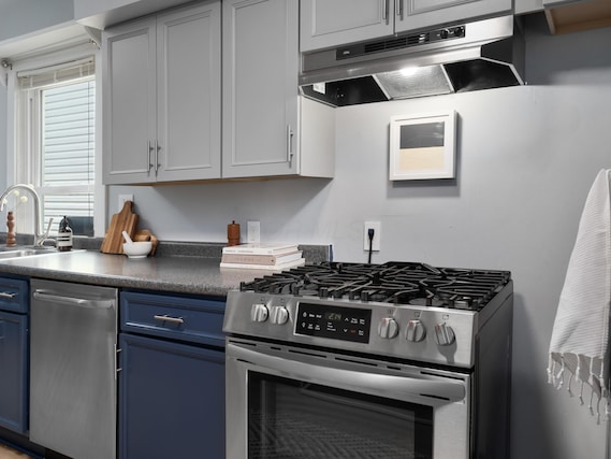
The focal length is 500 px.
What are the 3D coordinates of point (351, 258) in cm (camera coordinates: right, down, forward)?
(20, 13, 218)

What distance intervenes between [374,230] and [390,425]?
0.96 metres

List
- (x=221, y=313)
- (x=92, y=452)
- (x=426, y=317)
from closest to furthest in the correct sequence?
(x=426, y=317), (x=221, y=313), (x=92, y=452)

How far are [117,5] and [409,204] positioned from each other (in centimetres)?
160

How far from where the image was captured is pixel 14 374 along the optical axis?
225cm

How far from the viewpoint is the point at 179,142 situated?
2267mm

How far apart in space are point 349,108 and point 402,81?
1.05 ft

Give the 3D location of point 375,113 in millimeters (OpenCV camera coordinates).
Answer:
(292, -486, 2095)

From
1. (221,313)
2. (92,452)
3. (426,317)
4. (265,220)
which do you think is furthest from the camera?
(265,220)

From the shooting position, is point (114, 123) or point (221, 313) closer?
point (221, 313)

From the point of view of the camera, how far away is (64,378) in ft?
6.74

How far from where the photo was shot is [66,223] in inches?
118

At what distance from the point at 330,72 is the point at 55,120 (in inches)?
90.6

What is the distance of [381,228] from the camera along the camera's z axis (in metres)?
2.10

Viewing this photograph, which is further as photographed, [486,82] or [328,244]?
[328,244]

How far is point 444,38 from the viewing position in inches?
63.6

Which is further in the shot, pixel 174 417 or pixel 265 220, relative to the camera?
pixel 265 220

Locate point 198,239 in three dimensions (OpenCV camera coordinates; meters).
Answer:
(-0.57, 0.05, 2.64)

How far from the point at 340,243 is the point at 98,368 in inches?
44.0

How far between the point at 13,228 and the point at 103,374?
1869 mm

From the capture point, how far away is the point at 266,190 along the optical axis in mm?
2399

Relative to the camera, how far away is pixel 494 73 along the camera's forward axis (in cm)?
176

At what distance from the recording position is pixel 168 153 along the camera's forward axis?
7.57 feet
